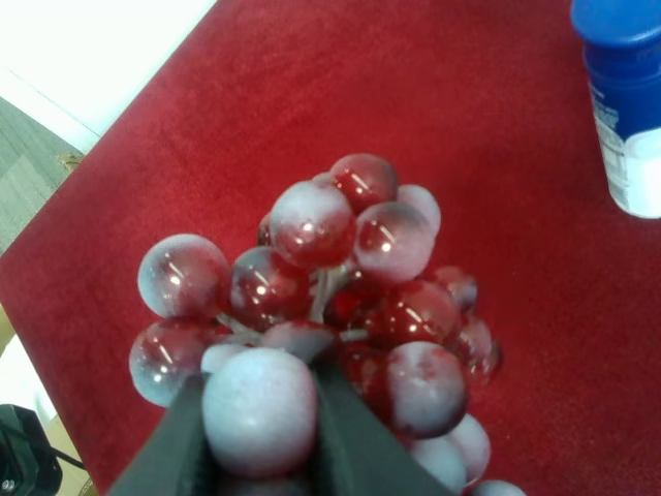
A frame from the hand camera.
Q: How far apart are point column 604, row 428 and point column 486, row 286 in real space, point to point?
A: 0.115 m
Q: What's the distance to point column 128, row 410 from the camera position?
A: 0.542 m
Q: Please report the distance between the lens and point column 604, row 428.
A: 0.366 m
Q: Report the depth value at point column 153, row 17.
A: 0.706 m
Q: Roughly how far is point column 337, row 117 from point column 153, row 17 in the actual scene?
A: 0.285 m
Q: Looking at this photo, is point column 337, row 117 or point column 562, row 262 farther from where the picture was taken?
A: point column 337, row 117
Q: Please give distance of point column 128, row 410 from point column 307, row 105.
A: 0.312 m
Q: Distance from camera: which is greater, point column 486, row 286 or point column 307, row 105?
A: point column 307, row 105
